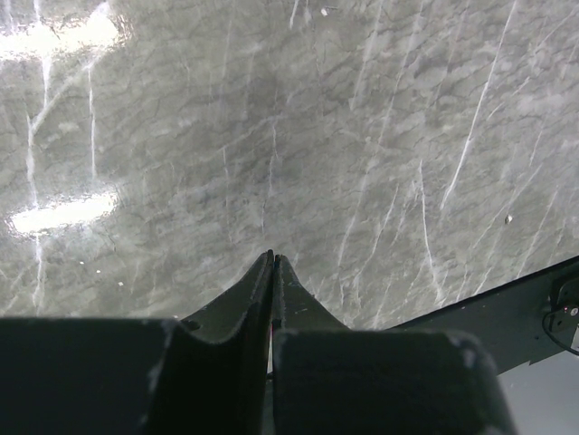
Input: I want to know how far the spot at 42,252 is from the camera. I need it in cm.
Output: 20.4 cm
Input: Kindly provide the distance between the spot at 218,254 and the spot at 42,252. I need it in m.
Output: 0.102 m
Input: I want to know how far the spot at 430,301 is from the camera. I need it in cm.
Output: 32.5 cm
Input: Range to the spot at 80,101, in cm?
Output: 18.4 cm
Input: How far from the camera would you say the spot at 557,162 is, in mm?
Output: 316 mm
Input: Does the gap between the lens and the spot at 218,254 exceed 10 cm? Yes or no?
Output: Yes
